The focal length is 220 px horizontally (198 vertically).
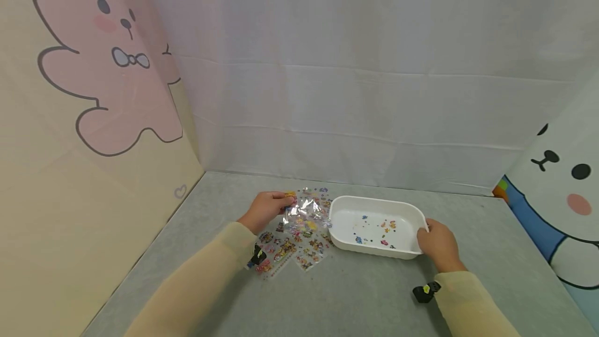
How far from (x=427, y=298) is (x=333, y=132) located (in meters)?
0.47

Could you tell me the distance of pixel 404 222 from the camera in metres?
0.63

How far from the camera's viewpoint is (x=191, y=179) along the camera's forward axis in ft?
2.49

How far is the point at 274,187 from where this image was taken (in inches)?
29.57

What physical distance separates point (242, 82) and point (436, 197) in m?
0.68

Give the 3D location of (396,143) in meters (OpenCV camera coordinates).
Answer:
(0.263, -0.077, 0.614)

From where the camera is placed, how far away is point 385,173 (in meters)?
0.70

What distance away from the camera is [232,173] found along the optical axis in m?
0.82

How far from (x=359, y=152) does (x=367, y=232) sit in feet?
0.82

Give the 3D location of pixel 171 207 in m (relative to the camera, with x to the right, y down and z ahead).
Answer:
(-0.388, 0.130, 0.672)

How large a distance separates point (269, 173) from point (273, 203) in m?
0.28

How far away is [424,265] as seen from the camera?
0.54 m

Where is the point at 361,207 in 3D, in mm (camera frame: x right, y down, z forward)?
(183, 132, 673)

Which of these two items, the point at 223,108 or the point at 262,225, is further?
the point at 223,108

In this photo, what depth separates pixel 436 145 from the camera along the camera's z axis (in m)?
0.61

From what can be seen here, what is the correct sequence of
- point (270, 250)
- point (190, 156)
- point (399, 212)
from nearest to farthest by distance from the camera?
1. point (270, 250)
2. point (399, 212)
3. point (190, 156)

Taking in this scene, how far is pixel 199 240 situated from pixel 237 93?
0.45 metres

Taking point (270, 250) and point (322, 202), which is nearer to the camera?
point (270, 250)

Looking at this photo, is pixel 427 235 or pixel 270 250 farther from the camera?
pixel 270 250

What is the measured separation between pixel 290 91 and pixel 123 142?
1.311 feet

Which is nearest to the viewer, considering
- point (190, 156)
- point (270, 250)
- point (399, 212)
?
point (270, 250)

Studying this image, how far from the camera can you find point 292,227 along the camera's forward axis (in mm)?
625

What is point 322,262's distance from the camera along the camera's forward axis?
55.2 cm
